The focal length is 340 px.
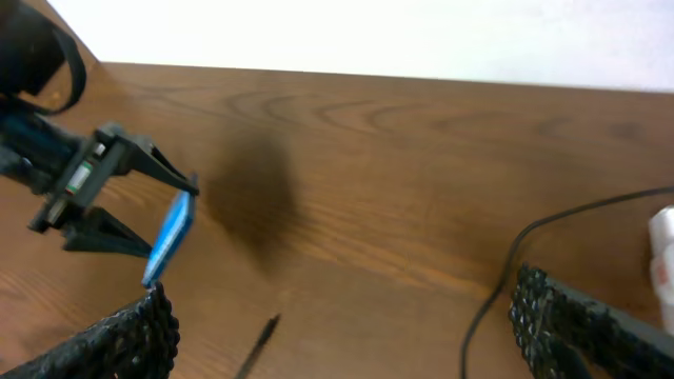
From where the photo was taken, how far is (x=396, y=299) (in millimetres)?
368

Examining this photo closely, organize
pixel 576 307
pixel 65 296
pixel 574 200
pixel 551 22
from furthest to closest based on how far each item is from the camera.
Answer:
pixel 65 296, pixel 551 22, pixel 574 200, pixel 576 307

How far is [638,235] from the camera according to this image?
0.350 meters

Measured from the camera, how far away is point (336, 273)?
1.318ft

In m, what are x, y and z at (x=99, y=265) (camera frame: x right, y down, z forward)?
(-0.340, 0.113, 0.491)

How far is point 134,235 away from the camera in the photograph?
34.4 centimetres

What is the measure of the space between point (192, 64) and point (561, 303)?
84.7 cm

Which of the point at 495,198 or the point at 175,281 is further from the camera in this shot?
the point at 175,281

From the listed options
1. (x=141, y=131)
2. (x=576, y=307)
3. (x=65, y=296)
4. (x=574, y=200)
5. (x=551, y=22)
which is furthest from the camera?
(x=141, y=131)

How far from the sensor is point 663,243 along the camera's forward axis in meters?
0.320

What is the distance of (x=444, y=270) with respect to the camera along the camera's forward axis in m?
0.375

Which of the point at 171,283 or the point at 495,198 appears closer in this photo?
the point at 495,198

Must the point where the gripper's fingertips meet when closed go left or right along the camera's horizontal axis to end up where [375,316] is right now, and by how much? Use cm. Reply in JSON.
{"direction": "right", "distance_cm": 4.5}

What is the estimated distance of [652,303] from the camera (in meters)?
0.313

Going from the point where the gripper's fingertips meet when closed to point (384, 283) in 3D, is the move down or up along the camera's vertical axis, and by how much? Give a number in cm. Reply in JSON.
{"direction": "down", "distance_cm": 7.2}

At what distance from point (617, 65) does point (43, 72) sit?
632 mm

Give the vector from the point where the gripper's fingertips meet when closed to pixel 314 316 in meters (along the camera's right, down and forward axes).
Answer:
(-0.021, 0.107, 0.283)

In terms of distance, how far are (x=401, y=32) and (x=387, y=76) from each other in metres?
0.089

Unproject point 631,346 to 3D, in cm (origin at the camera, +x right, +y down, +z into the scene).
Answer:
(5.3, 2.8, 6.0)

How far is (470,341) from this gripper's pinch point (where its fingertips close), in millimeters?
292

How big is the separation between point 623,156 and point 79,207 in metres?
0.577

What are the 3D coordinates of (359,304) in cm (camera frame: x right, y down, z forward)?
(2.8, 12.8, 37.4)

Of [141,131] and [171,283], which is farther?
[141,131]

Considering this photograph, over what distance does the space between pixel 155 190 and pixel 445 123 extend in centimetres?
47.1

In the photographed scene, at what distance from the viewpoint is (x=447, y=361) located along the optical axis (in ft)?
1.060

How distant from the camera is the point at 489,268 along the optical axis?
36.5 centimetres

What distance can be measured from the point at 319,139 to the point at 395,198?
0.166m
